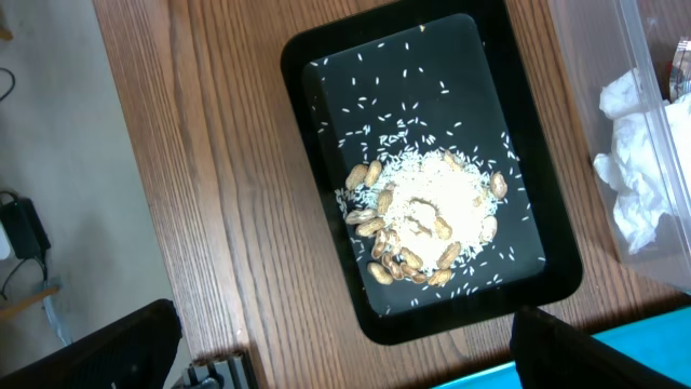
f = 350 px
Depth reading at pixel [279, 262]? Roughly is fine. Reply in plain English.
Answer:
0.34 m or so.
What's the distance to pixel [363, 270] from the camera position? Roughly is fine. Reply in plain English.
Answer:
0.33 m from the camera.
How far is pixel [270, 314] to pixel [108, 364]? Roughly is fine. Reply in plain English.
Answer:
About 0.28 m, straight-line.
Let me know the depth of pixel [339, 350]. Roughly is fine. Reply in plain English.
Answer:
The depth is 0.33 m.
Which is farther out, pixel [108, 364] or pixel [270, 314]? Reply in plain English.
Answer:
Pixel [270, 314].
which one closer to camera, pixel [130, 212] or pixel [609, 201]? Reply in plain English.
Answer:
The closer one is pixel [609, 201].
